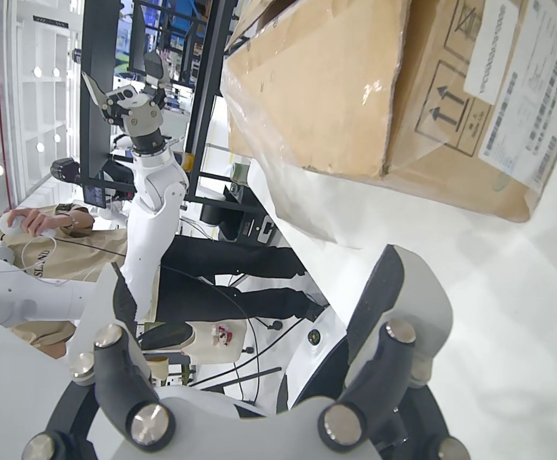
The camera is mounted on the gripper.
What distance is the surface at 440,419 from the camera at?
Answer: Roughly 72mm.
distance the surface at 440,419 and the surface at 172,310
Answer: Roughly 932mm.
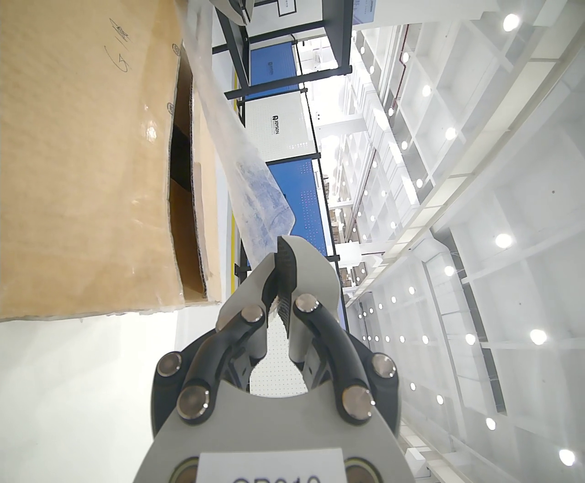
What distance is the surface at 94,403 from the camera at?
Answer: Roughly 250mm.
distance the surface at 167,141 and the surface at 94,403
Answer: Roughly 310mm.
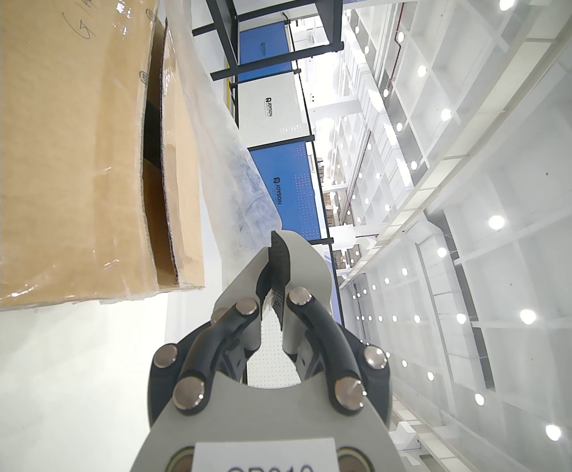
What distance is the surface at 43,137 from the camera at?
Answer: Roughly 91mm.
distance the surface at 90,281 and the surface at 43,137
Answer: Roughly 72mm.
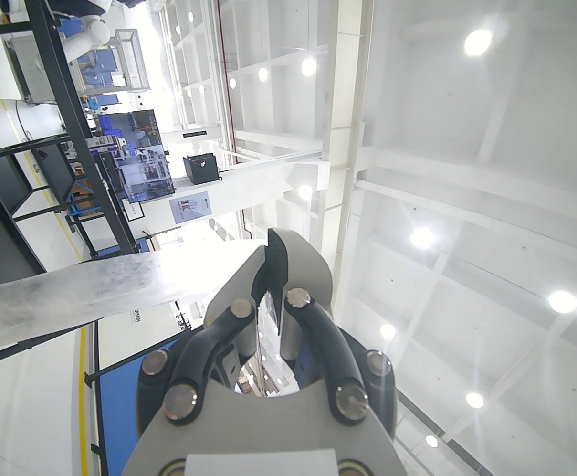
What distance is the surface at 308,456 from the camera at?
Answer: Roughly 49mm.
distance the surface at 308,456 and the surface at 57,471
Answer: Roughly 2514mm.
